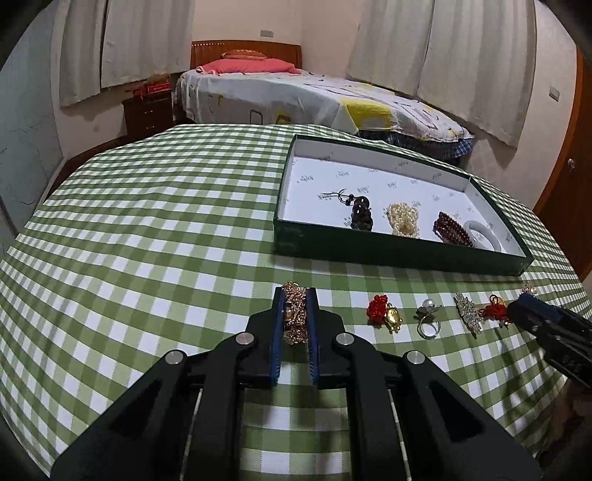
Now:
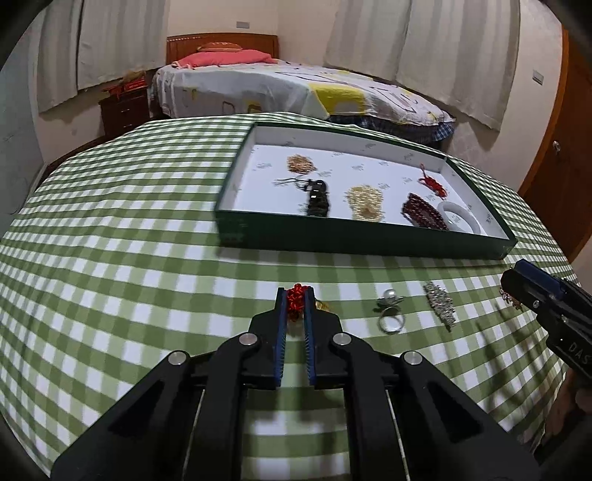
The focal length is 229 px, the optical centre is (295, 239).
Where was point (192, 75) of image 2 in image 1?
[219, 81]
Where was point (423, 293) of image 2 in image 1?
[453, 304]
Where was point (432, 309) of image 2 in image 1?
[461, 318]
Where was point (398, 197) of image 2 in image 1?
[430, 215]
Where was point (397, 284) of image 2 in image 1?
[432, 295]
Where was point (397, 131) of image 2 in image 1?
[419, 147]
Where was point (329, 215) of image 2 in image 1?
[373, 229]
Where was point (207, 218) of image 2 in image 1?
[258, 226]
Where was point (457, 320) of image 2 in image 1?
[482, 329]
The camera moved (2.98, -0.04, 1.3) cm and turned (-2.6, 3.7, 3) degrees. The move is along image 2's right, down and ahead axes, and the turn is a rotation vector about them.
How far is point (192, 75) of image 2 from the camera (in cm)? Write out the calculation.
Match in image 1: (219, 81)
Lens distortion: too large to triangulate
Depth by eye: about 91.8 cm
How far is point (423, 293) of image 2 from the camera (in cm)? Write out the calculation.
Match in image 1: (453, 304)
Lens distortion: too large to triangulate
Depth by eye: about 15.9 cm
